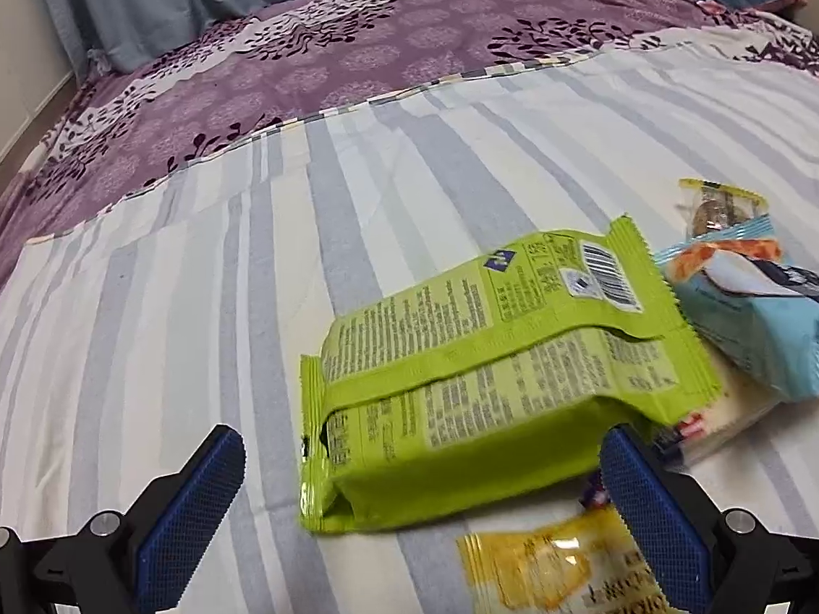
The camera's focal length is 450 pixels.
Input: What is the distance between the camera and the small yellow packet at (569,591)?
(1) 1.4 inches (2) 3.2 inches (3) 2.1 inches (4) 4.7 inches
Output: (4)
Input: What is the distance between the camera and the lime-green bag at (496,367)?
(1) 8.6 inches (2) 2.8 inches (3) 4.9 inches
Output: (3)
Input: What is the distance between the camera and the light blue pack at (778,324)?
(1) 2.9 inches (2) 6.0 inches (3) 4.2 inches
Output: (3)
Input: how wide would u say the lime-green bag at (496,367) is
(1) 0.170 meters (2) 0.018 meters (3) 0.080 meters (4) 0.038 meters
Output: (3)
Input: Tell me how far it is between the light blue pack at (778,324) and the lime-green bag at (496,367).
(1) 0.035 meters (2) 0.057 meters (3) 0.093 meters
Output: (3)
